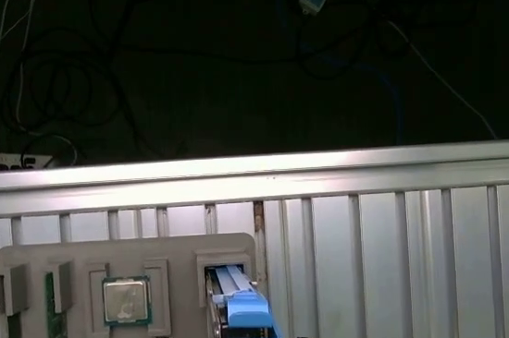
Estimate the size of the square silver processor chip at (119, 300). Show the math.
Physical size ≈ 3.3 cm
Edge pixels: (104, 301), (148, 299)
Size in pixels = √((148 - 104)² + (301 - 299)²) = 44 px
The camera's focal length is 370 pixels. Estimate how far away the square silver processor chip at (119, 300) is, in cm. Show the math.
Depth = focal length × physical size / size in pixels = 370 × 3.3 / 44 = 27.8 cm
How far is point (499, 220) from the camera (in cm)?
30.6
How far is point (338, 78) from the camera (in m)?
1.13
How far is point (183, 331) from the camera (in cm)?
29.2
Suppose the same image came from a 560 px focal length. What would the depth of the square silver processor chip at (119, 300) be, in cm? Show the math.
Depth = focal length × physical size / size in pixels = 560 × 3.3 / 44 = 42.0 cm
